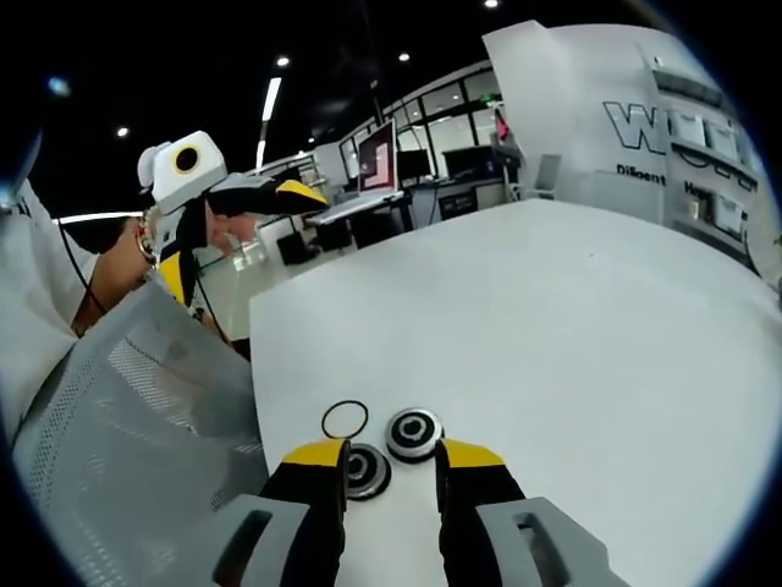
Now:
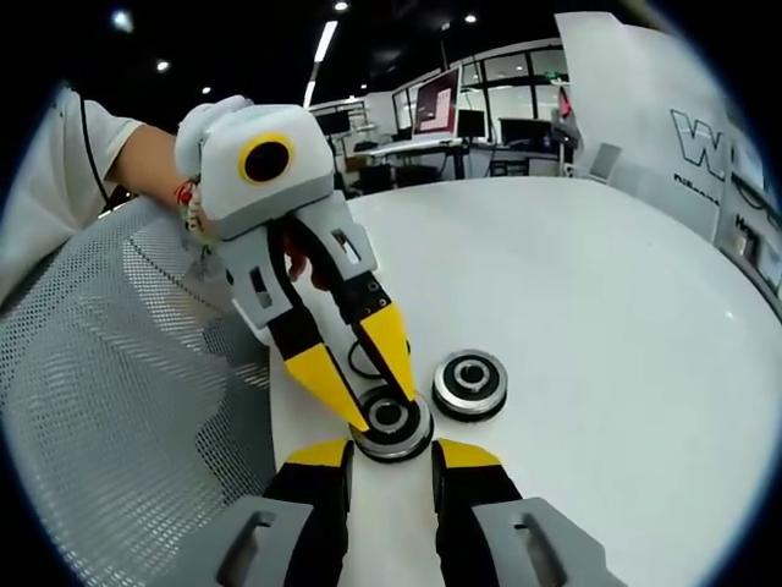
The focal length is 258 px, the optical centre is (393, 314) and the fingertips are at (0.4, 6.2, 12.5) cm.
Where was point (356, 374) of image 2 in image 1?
[328, 437]
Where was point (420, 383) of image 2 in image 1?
[375, 438]
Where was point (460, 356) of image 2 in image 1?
[403, 414]
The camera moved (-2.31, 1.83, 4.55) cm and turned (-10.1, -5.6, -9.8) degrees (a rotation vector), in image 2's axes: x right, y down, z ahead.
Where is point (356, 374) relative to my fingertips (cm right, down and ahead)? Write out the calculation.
In image 1: (328, 437)
Lens distortion: too large to triangulate
Depth by eye ≈ 16.8 cm
Right of the camera = (x - centre x) · depth / focal length = (356 - 393) · 16.8 / 258 = -2.4 cm
Down from the camera = (y - centre y) · depth / focal length = (374 - 314) · 16.8 / 258 = 3.9 cm
Offset = (right, down, depth) - fingertips = (-2.4, 3.9, 16.8) - (0.4, 6.2, 12.5) = (-2.8, -2.3, 4.3) cm
If I closed now, would that point be between the fingertips? no
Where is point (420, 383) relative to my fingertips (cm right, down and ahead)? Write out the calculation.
In image 1: (375, 438)
Lens distortion: too large to triangulate
Depth by eye ≈ 15.6 cm
Right of the camera = (x - centre x) · depth / focal length = (420 - 393) · 15.6 / 258 = 1.6 cm
Down from the camera = (y - centre y) · depth / focal length = (383 - 314) · 15.6 / 258 = 4.2 cm
Offset = (right, down, depth) - fingertips = (1.6, 4.2, 15.6) - (0.4, 6.2, 12.5) = (1.2, -2.0, 3.1) cm
If I closed now, would that point be between the fingertips? no
